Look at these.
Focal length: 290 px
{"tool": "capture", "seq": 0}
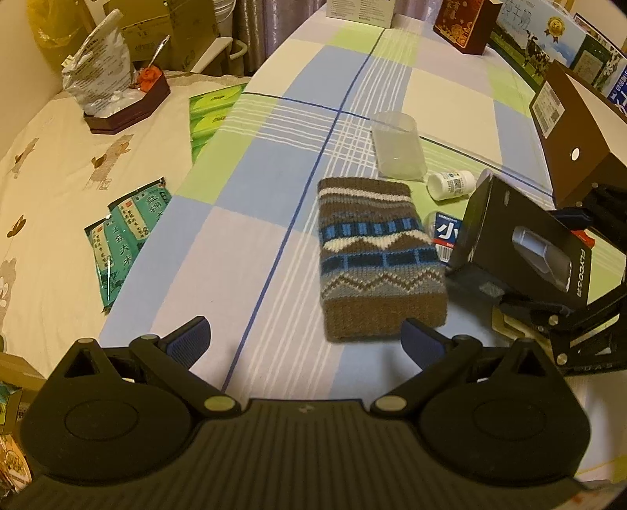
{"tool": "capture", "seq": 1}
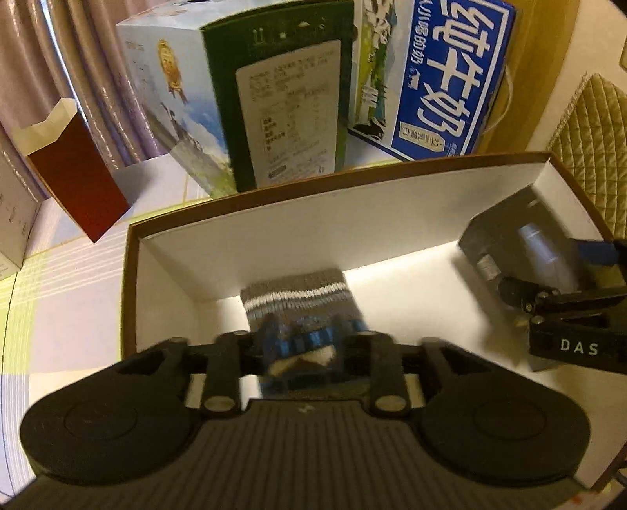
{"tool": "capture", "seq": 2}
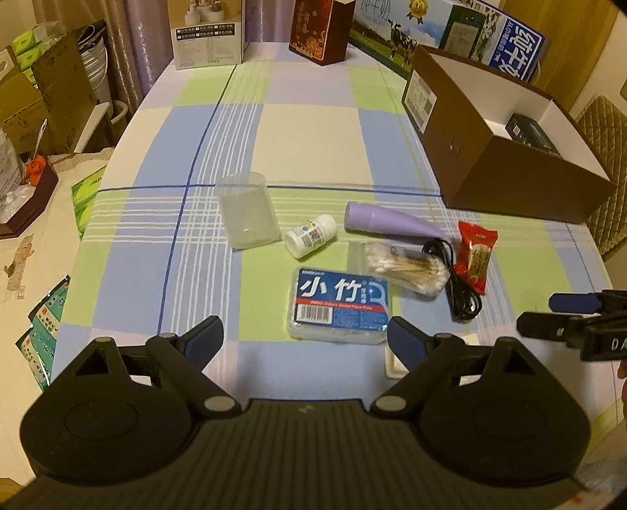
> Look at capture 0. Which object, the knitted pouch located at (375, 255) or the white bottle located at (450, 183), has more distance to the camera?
The white bottle.
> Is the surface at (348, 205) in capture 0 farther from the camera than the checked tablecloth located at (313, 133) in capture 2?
No.
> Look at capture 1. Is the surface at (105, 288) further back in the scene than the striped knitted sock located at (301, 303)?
Yes.
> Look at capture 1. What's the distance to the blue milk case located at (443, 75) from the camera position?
22.5 centimeters.
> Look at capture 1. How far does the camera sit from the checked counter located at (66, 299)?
24.8 centimeters.
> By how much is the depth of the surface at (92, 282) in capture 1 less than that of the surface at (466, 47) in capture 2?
15.3 centimeters.
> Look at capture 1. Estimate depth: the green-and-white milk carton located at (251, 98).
17.1 centimeters.
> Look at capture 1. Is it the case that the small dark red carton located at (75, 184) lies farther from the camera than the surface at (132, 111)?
No.
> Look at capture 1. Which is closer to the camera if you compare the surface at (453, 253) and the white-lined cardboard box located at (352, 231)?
The white-lined cardboard box located at (352, 231).
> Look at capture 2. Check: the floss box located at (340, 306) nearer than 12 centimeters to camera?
No.
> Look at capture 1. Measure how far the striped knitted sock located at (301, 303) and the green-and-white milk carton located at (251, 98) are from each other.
15.1 centimeters.
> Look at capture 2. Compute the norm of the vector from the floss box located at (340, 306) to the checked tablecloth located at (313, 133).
25.6 centimeters.
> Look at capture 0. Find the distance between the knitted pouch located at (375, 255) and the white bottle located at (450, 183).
12.0 centimeters.
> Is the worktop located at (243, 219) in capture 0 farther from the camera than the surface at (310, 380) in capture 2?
Yes.
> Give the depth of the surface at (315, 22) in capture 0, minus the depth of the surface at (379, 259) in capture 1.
18.6 centimeters.
